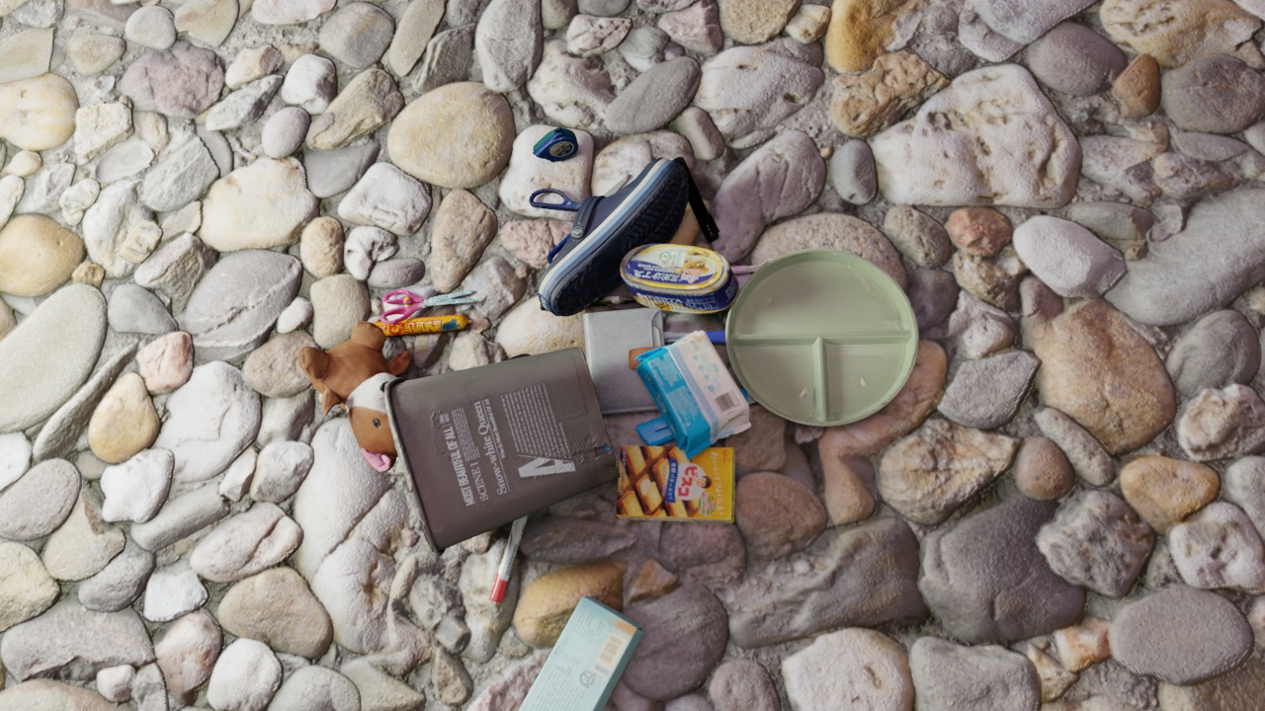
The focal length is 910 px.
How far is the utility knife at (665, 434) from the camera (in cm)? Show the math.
Edge pixels: (641, 437), (752, 398)
True size across the view ≈ 14.5 cm
Apparent size = √((752 - 641)² + (437 - 398)²) = 118 px
Depth = focal length · true size / apparent size = 910 · 14.5 / 118 = 111.8 cm
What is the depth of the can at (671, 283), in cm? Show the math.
Edge pixels: (620, 272), (738, 284)
True size across the view ≈ 14.9 cm
Apparent size = √((738 - 620)² + (284 - 272)²) = 119 px
Depth = focal length · true size / apparent size = 910 · 14.9 / 119 = 113.9 cm
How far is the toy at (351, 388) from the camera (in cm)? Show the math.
Edge pixels: (315, 347), (378, 471)
True size across the view ≈ 17.8 cm
Apparent size = √((378 - 315)² + (471 - 347)²) = 139 px
Depth = focal length · true size / apparent size = 910 · 17.8 / 139 = 116.5 cm
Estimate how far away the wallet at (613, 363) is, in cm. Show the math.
Edge pixels: (623, 308), (623, 413)
True size across the view ≈ 13.2 cm
Apparent size = 413 - 308 = 105 px
Depth = focal length · true size / apparent size = 910 · 13.2 / 105 = 114.4 cm
